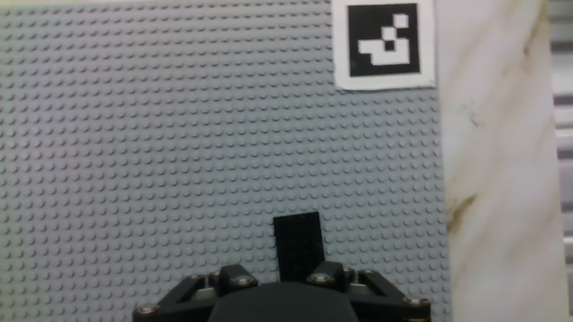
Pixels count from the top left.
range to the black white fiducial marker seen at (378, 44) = 0.283 m.
